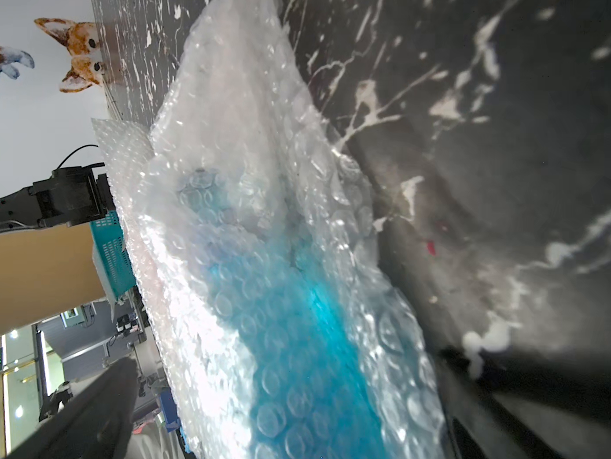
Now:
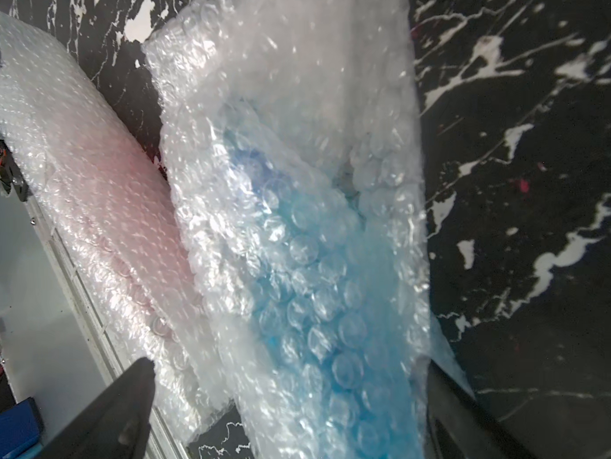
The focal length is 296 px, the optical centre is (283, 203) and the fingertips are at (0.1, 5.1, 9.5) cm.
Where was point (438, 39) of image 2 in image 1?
[328, 89]
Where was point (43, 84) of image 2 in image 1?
[123, 167]
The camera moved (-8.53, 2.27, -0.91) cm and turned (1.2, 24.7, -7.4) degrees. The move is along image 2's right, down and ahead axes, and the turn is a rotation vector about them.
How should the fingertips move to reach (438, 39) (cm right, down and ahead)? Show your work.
Match in image 1: (328, 89)
Lens distortion: small
Without the rotation = (328, 89) rotated by (-1.2, -24.7, 7.4) degrees = (213, 93)
Shift in x = 213 - 438 = -225 px
Pixels from centre = 213 - 283 = -70 px
Depth = (focal length * move right - pixels from centre * move ahead) / shift = (296 * (-8.53) - (-70) * (-0.91)) / (-225) = (-2524.88 - 63.7) / (-225) = -2588.58 / (-225) = 11.5 cm
Right of the camera ~ 6.0 cm
Down from the camera ~ -6.0 cm
From the fingertips = (right, down, depth) - fingertips = (6.0, -6.0, 11.5) - (0.1, 5.1, 9.5) = (5.9, -11.1, 2.0) cm
Between the fingers? no
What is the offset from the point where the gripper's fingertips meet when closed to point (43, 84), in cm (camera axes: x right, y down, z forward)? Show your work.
Match in image 1: (123, 167)
Lens distortion: small
Without the rotation = (123, 167) rotated by (-1.2, -24.7, 7.4) degrees = (-99, 118)
Shift in x = -99 - 43 = -142 px
Pixels from centre = -99 - 283 = -382 px
Depth = (focal length * move right - pixels from centre * move ahead) / shift = (296 * (-8.53) - (-382) * (-0.91)) / (-142) = (-2524.88 - 347.62) / (-142) = -2872.5 / (-142) = 20.2 cm
Right of the camera ~ -16.4 cm
Down from the camera ~ -7.6 cm
From the fingertips = (right, down, depth) - fingertips = (-16.4, -7.6, 20.2) - (0.1, 5.1, 9.5) = (-16.5, -12.7, 10.7) cm
Between the fingers? no
